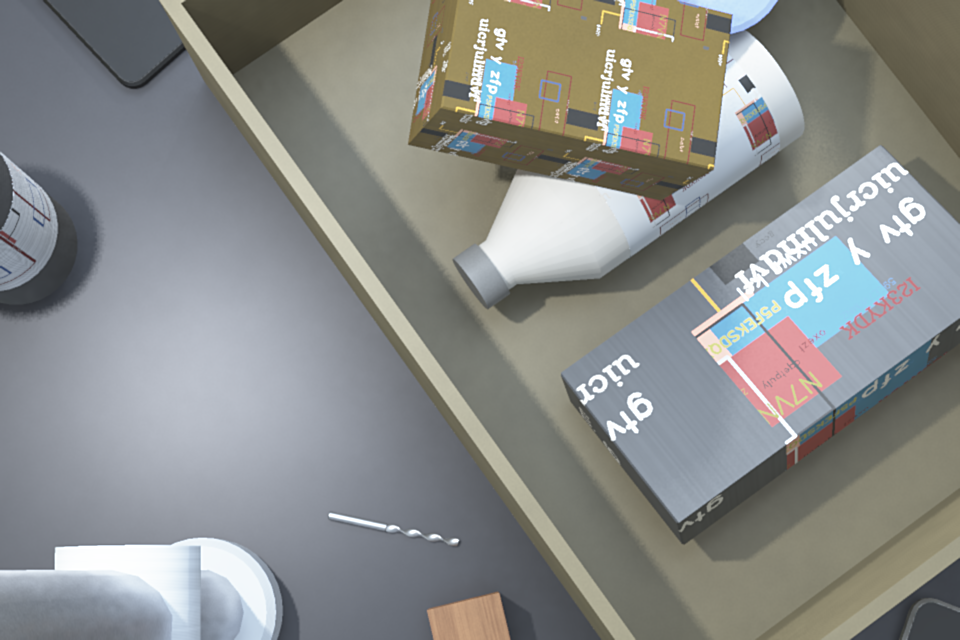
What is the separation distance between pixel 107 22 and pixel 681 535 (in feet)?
1.283

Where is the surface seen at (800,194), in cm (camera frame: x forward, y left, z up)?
(81.6, -16.4, 6.4)

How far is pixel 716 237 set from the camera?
0.812 meters

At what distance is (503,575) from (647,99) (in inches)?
9.89

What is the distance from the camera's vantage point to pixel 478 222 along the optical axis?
813mm

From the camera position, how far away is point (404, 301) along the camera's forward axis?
2.646 feet

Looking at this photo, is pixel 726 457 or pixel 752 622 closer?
pixel 726 457

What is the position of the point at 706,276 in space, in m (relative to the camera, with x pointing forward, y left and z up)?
(0.772, -0.110, 0.021)

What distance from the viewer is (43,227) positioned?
0.749 metres

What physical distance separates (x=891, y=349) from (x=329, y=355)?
275mm

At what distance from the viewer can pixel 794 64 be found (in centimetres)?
82.6

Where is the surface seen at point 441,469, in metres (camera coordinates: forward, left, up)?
(0.797, 0.019, -0.075)

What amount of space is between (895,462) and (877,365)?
79 millimetres

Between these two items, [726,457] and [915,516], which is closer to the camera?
[726,457]

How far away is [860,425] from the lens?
2.617 ft

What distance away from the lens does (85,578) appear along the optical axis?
19.73 inches

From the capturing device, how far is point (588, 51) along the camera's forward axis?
0.683 meters

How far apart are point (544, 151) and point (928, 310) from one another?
19.9cm

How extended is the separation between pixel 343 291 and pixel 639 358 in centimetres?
15.7

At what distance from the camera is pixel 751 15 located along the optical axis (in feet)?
2.499
